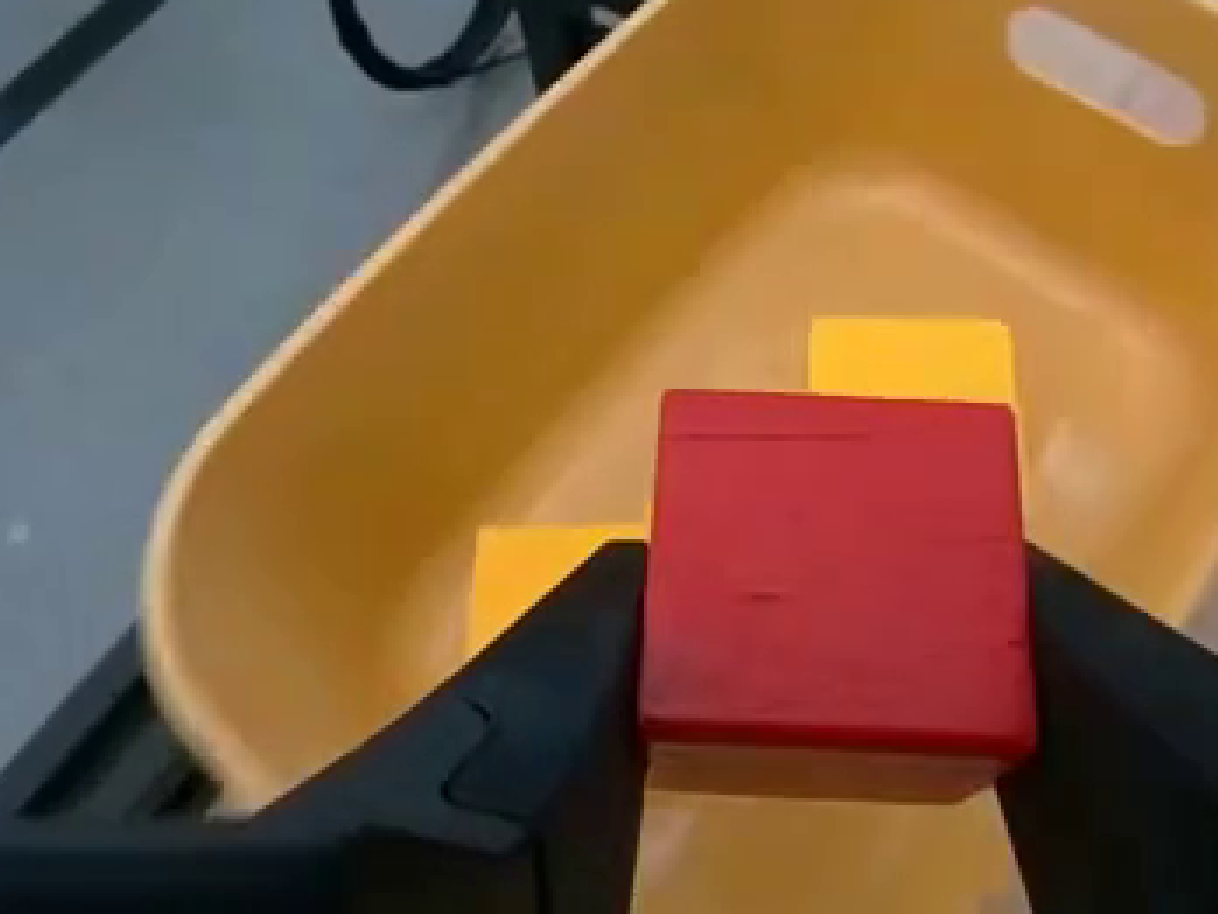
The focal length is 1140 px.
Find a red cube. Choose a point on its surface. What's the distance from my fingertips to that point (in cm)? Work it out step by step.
Where the fingertips would meet: pixel (814, 612), depth ≈ 11.0 cm
Red cube: pixel (845, 576), depth ≈ 9.3 cm
Ahead = object depth − fingertip depth = 9.3 − 11.0 = -1.7 cm
Right of the fingertips ≈ 0.1 cm
Down from the fingertips ≈ -0.6 cm
Straight-line distance = √(ahead² + right² + down²) = √((-1.7)² + 0.1² + (-0.6)²) = 1.8 cm
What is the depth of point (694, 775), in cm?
9.8
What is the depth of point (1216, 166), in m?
0.165
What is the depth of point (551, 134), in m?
0.149
